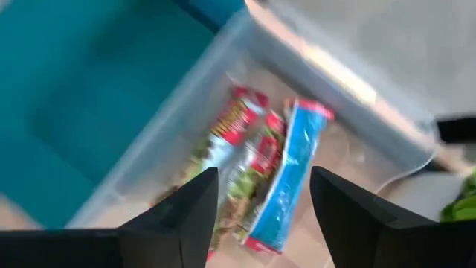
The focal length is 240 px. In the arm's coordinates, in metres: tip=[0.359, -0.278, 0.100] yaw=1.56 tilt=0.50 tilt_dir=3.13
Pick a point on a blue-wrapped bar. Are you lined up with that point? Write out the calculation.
Blue-wrapped bar: at (286, 173)
Going straight down, the gripper lands at: (256, 172)
Gap right in the image ~ 0.021 m
Gap up in the image ~ -0.001 m
Image right, in the arm's axes = (cos(yaw), sin(yaw)) = (cos(1.56), sin(1.56)) = (0.011, 1.000)
Image up, in the arm's axes = (-sin(yaw), cos(yaw)) = (-1.000, 0.011)
Move = gap right * image right + gap up * image up = 0.021 * (0.011, 1.000) + (-0.001) * (-1.000, 0.011) = (0.001, 0.021) m
Goal = tip + move = (0.359, -0.278) + (0.001, 0.021) = (0.360, -0.257) m
Distance to move = sqrt(0.001**2 + 0.021**2) = 0.021 m
Lined up (within 0.02 m)? 0.021 >= 0.02, so no
